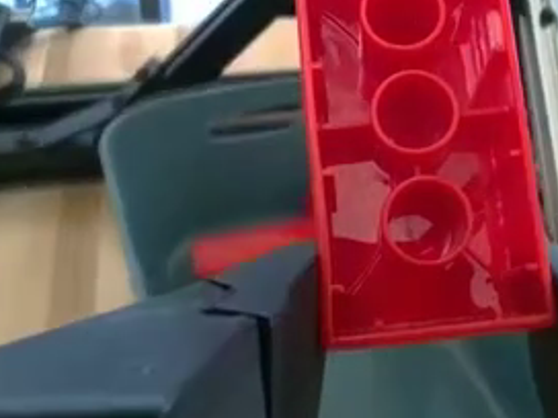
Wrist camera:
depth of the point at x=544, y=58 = 33.4cm.
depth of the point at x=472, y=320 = 9.0cm.
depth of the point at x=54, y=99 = 39.8cm.
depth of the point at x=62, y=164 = 36.9cm.
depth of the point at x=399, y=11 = 9.9cm.
